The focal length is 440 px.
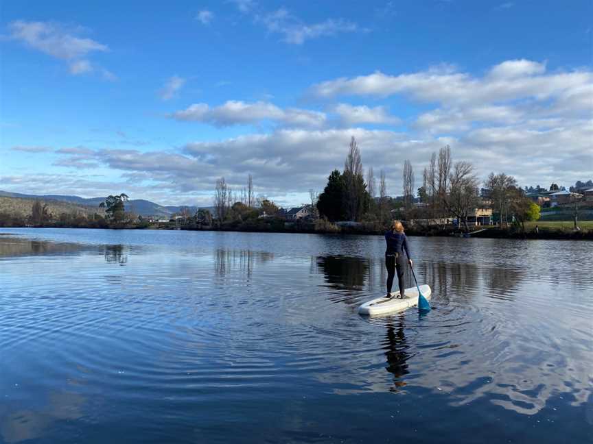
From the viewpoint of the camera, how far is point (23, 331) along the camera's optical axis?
8.85 meters

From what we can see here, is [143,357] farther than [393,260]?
No

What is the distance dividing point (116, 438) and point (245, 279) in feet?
42.0

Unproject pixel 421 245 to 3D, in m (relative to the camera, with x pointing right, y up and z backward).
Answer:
(12.37, -2.34, -43.69)

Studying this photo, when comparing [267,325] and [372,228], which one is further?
[372,228]

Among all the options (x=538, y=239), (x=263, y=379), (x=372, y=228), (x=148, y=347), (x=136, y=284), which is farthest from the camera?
(x=372, y=228)

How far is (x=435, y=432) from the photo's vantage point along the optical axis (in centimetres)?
478

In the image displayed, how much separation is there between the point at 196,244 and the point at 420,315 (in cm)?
3652

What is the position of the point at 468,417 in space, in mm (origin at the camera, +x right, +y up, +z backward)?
(1990, -2268, -5121)

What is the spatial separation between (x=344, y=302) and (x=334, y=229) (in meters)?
67.7

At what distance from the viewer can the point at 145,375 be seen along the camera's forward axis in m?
6.41

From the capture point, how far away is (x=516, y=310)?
442 inches

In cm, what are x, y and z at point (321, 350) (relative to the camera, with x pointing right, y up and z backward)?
(43, -221, -761)

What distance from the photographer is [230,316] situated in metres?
10.2

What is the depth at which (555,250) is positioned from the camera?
120 feet

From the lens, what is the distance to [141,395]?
5676 millimetres

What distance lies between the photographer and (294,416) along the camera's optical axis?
514 cm

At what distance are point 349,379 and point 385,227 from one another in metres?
68.0

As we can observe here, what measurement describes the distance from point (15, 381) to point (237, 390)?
3162 millimetres

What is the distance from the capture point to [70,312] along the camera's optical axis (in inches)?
424

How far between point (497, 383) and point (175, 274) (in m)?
15.2

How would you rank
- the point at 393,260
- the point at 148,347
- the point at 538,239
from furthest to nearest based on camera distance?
1. the point at 538,239
2. the point at 393,260
3. the point at 148,347
